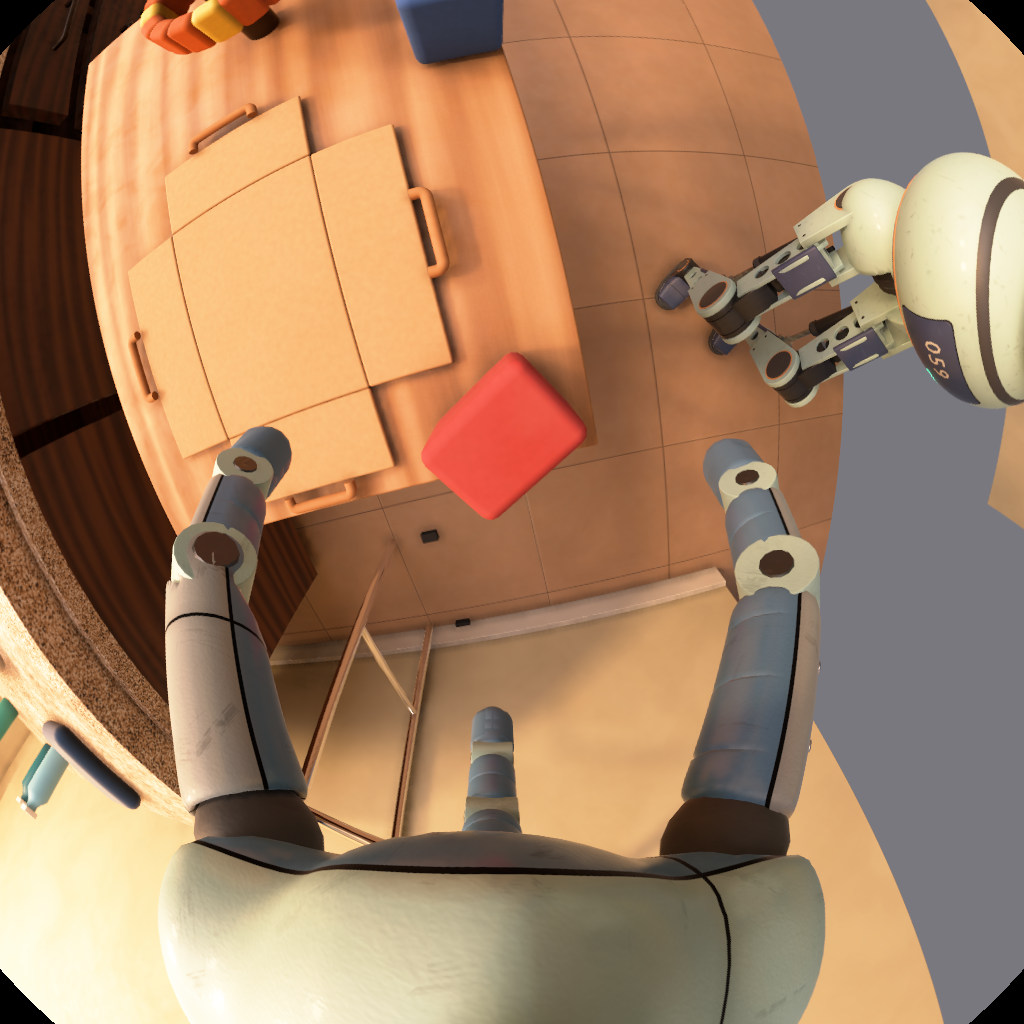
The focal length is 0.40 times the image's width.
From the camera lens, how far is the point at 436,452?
21.8 centimetres

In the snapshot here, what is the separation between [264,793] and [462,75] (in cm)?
35.4

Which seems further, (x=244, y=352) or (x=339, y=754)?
(x=339, y=754)

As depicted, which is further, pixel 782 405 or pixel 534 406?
pixel 782 405

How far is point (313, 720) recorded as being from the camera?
3.631ft

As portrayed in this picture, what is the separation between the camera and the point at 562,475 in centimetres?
116.1

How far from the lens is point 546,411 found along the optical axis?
0.209m

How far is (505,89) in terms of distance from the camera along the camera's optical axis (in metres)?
0.172

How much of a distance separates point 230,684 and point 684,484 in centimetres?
127.4

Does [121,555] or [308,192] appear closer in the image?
[308,192]

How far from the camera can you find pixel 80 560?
1.345ft

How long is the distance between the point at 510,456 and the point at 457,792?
948 millimetres

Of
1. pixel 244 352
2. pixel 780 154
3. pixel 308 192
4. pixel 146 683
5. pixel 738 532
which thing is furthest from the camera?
pixel 780 154

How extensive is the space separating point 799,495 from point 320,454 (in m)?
1.482

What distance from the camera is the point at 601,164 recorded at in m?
0.774

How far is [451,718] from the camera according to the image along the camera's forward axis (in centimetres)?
105.2

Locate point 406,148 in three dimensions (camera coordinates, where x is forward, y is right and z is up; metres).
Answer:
(0.191, -0.069, 0.239)

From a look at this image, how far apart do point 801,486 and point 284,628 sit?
5.541 feet

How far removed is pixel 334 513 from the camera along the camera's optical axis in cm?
119.2

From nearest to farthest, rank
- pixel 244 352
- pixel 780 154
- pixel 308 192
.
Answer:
pixel 308 192
pixel 244 352
pixel 780 154

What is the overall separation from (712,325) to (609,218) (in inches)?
18.60

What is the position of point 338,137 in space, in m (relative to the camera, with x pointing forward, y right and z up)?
(0.181, -0.118, 0.255)

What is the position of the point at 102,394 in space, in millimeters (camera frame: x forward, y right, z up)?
(481, -769, 221)
